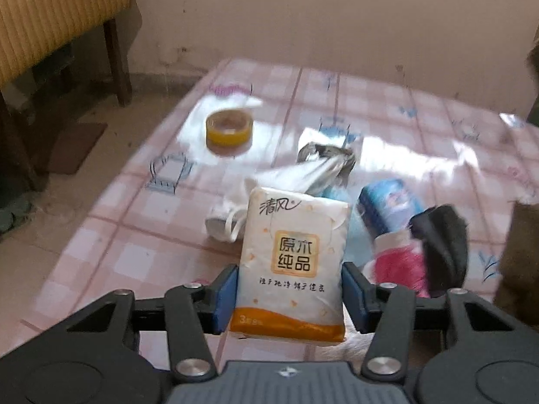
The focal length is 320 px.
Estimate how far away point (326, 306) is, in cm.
13.6
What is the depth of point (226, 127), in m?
0.398
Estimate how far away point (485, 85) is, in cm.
106.1
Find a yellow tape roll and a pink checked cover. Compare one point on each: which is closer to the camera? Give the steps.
Yellow tape roll: pixel (230, 127), depth ≈ 40.1 cm
Pink checked cover: pixel (143, 238), depth ≈ 29.0 cm
Depths: 29.0 < 40.1
Closer: pink checked cover
